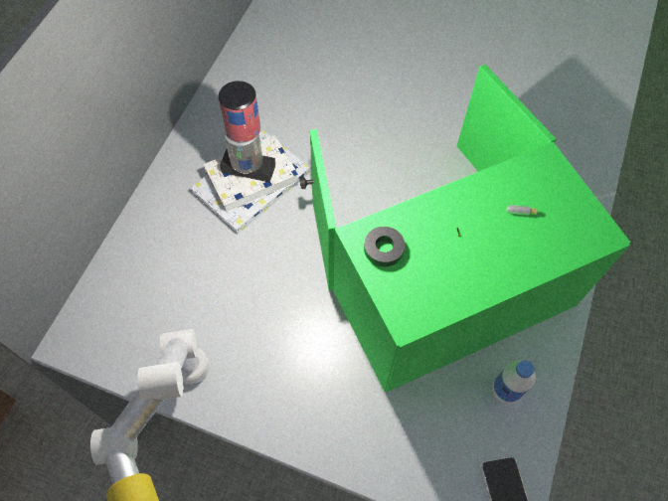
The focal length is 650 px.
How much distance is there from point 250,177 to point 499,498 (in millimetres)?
835

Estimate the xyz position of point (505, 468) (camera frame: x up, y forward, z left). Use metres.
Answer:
(-0.409, 1.224, -0.321)

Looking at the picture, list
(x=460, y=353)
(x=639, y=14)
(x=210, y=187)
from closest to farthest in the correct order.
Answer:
(x=460, y=353), (x=210, y=187), (x=639, y=14)

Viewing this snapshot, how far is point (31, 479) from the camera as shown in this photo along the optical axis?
2.033 meters

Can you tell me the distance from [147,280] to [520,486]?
86.2 centimetres

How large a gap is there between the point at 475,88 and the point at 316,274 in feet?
1.717

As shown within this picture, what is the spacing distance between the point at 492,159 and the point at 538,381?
49.2cm

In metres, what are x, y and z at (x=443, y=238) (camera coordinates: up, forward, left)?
(0.022, 1.149, -0.194)

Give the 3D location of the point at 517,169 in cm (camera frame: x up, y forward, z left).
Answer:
(15.1, 121.8, -34.2)

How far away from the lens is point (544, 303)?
1239mm

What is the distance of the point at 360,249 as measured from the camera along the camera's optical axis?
3.731 feet

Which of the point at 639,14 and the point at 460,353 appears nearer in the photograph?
the point at 460,353

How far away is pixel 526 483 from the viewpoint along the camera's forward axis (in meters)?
1.220

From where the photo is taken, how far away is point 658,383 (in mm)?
2201

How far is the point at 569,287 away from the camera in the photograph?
1218mm

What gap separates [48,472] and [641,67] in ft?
6.919

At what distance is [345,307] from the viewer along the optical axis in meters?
1.343

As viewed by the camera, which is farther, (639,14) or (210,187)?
(639,14)

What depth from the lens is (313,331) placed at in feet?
4.446

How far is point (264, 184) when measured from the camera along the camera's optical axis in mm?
1460

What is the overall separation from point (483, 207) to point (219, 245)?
597 mm

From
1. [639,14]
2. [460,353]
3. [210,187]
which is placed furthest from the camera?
[639,14]
